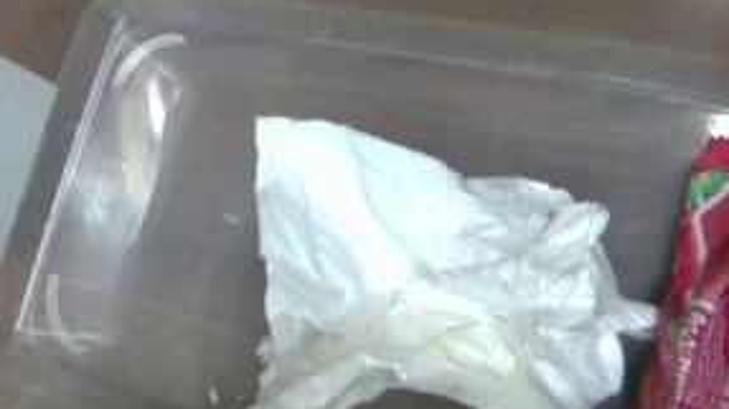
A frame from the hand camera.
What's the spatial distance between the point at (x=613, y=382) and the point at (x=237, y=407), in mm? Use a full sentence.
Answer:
The point at (x=237, y=407) lies at a distance from the point at (x=613, y=382) of about 139mm.
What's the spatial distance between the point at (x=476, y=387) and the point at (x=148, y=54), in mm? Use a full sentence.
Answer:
The point at (x=148, y=54) lies at a distance from the point at (x=476, y=387) of about 204mm.
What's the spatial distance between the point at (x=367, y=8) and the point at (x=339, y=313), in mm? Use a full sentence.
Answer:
The point at (x=339, y=313) lies at a distance from the point at (x=367, y=8) of about 119mm.
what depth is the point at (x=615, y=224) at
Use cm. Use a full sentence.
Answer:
The distance from the camera to the point at (x=615, y=224) is 30.2cm.
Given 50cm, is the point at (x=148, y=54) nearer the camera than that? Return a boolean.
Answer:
true
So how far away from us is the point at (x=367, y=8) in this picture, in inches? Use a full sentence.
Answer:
From where the picture was taken, the point at (x=367, y=8) is about 12.7in away.
